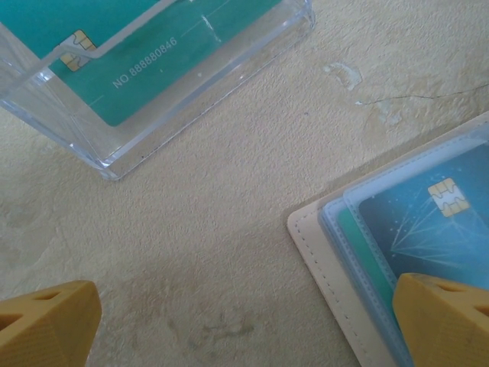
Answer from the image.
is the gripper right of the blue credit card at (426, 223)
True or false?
false
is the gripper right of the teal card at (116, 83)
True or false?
true
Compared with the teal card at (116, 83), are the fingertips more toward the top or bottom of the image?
bottom
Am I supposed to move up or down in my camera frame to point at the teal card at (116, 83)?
up
